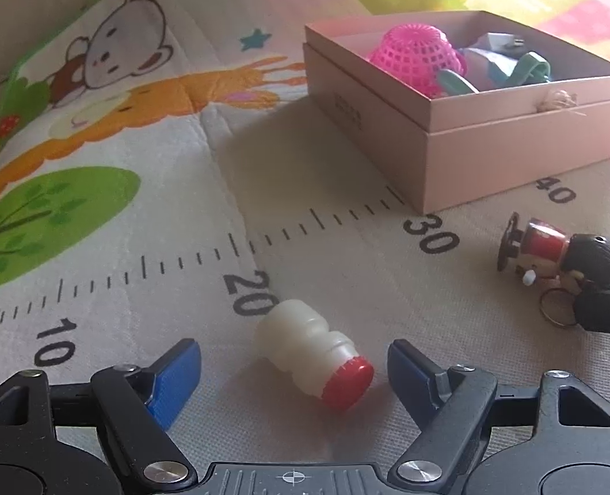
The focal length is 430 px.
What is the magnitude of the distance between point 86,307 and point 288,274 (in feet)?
0.355

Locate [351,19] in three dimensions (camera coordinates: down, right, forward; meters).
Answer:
(-0.199, 0.042, 0.338)

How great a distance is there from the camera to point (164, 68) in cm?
55.8

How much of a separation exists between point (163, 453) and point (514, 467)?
0.059m

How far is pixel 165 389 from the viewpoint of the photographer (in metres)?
0.107

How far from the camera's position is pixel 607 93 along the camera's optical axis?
0.732ft

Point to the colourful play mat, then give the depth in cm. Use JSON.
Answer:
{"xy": [107, 185], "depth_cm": 29.6}

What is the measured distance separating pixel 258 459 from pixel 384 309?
86mm

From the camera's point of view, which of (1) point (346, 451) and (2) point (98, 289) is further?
(2) point (98, 289)

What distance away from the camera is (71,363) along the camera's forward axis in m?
0.176

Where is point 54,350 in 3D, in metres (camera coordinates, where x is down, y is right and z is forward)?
(0.052, -0.123, 0.182)

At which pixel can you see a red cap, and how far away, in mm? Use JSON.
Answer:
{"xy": [349, 383], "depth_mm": 143}

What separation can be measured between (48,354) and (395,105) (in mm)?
223

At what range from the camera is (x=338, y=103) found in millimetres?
303

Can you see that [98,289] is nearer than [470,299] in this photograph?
No

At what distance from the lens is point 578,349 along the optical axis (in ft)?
0.518

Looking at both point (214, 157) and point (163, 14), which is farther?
point (163, 14)

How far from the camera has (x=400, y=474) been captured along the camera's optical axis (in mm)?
61

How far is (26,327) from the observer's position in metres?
0.194
